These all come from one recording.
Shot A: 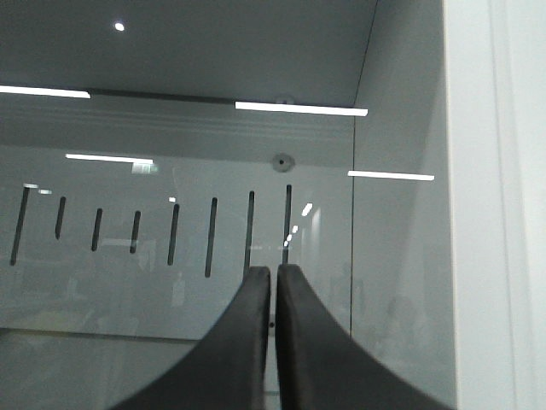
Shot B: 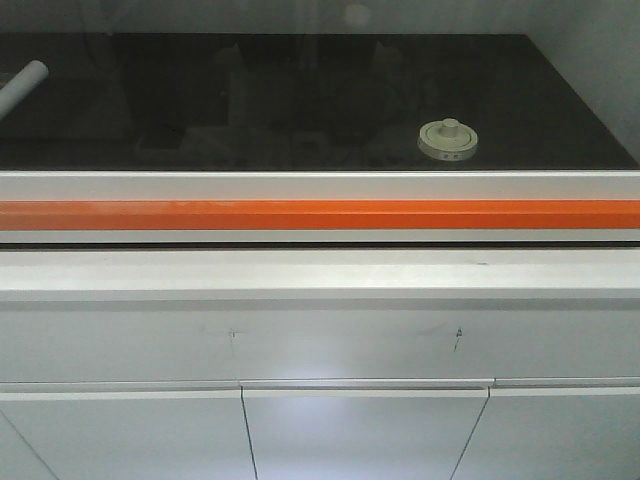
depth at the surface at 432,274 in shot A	0.218 m
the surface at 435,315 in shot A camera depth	0.183 m
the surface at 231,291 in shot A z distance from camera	1.092 m
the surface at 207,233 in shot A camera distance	1.121 m
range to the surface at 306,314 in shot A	0.089 m
